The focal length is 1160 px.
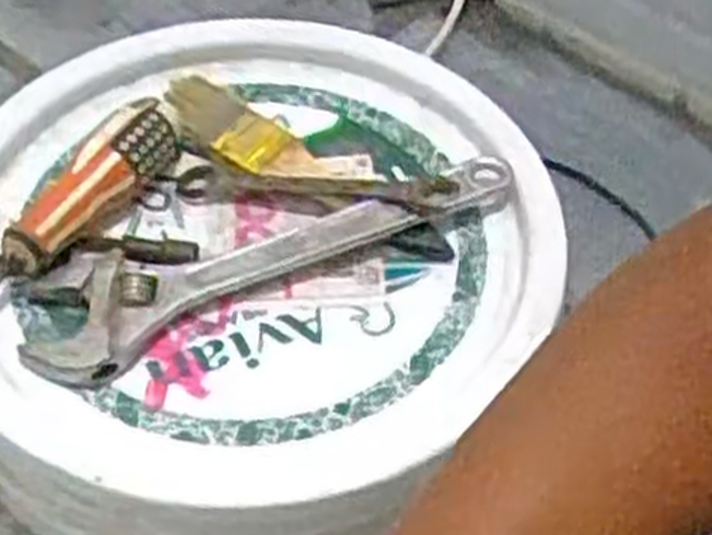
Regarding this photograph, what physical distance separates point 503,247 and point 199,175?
15.6cm

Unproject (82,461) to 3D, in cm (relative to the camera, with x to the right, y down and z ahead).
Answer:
(-10.9, 7.7, 46.8)

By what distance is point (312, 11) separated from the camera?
119.0 centimetres

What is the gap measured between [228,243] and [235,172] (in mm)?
37

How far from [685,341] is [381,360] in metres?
0.19

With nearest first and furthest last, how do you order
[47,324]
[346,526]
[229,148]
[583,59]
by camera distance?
[346,526], [47,324], [229,148], [583,59]

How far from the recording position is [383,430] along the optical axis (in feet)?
1.62

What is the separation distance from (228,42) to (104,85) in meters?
0.07

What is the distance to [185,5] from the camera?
120.7 cm

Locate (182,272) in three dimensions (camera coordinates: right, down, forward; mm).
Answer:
(-79, 2, 538)

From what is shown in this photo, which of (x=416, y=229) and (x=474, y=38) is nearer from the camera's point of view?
(x=416, y=229)

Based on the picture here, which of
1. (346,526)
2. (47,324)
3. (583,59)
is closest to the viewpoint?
(346,526)

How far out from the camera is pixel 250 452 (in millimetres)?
490

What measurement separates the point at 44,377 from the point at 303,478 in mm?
123

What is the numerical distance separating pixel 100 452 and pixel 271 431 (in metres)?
0.07

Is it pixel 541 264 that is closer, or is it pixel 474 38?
pixel 541 264

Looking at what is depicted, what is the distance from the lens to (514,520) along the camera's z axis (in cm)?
34.9

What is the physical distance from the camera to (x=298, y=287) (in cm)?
55.2

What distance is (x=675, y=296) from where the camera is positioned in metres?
0.36

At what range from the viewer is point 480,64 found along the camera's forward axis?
112.3 centimetres

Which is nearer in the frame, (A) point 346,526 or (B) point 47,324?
(A) point 346,526

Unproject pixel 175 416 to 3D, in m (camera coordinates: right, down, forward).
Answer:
(-0.077, 0.064, 0.504)

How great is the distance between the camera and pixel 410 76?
0.63 m
